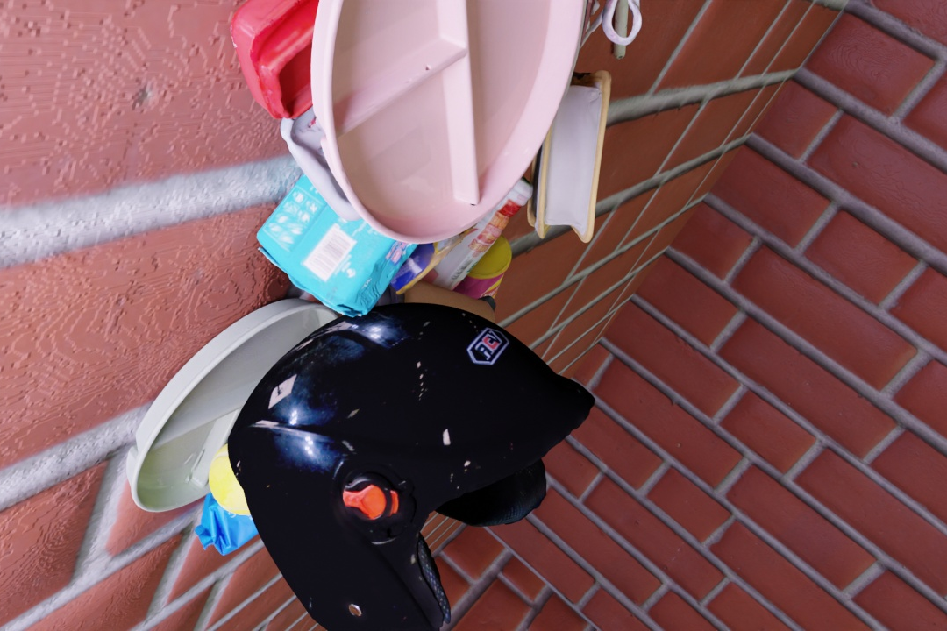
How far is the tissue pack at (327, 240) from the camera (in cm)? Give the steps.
Opposite edges: (273, 210), (390, 284)
Physical span ≈ 9.6 cm
Apparent span = √((390 - 273)² + (284 - 210)²) = 138 px
Focal length ≈ 800 px
Depth = focal length · physical span / apparent span = 800 · 9.6 / 138 = 55.7 cm
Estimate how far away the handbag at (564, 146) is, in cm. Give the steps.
Opposite edges: (602, 70), (582, 242)
Physical span ≈ 17.9 cm
Apparent span = √((602 - 582)² + (242 - 70)²) = 173 px
Depth = focal length · physical span / apparent span = 800 · 17.9 / 173 = 82.8 cm
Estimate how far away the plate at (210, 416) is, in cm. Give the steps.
Opposite edges: (291, 299), (138, 507)
Physical span ≈ 22.3 cm
Apparent span = √((291 - 138)² + (507 - 299)²) = 258 px
Depth = focal length · physical span / apparent span = 800 · 22.3 / 258 = 69.1 cm
